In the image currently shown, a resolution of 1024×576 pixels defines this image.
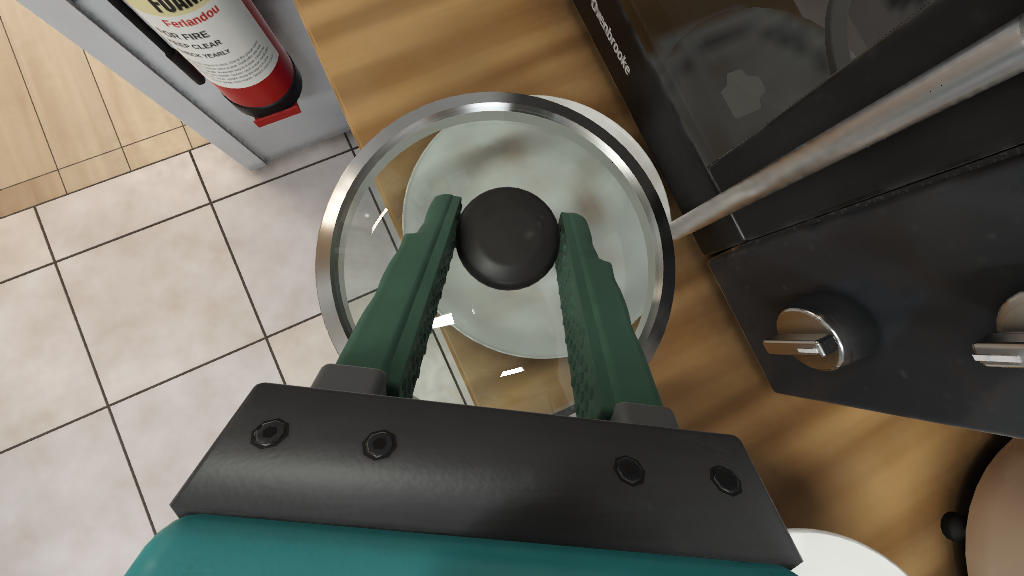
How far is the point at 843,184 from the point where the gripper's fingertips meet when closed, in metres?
0.156

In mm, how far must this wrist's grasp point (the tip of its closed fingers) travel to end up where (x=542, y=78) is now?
215

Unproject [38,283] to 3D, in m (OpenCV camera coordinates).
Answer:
(-1.328, -0.013, 1.092)

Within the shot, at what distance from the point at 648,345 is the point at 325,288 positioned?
0.520 feet

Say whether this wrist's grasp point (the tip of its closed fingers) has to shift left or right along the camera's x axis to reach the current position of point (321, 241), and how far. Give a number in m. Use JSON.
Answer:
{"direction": "left", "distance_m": 0.090}

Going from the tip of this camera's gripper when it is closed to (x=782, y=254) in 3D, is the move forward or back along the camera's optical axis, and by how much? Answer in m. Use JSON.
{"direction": "forward", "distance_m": 0.062}

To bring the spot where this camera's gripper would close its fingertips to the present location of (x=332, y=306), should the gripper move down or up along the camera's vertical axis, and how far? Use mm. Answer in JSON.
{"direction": "down", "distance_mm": 37}

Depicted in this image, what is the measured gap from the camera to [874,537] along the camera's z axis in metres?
0.298

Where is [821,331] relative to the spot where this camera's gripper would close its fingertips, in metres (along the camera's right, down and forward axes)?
(0.159, 0.050, 0.032)

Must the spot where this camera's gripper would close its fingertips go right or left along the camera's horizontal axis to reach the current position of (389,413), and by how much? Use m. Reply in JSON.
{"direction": "left", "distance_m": 0.018}

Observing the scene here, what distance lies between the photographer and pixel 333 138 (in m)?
1.218

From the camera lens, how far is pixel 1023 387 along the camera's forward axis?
0.150m

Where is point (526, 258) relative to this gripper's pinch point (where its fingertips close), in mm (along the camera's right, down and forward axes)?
(7, 17, -19)

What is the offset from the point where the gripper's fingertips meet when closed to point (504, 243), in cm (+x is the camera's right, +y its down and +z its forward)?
(-0.2, 1.1, -1.9)

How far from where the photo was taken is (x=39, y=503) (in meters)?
1.026

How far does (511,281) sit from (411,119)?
0.110 meters

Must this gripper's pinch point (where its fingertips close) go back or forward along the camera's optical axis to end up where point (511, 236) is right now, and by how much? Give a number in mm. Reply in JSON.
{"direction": "back", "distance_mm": 19}

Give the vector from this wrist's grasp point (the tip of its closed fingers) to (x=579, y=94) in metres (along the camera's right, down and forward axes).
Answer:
(0.057, -0.133, 0.157)

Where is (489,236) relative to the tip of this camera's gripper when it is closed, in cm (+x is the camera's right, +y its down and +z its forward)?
(-0.7, 0.9, -1.9)

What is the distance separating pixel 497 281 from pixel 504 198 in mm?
32
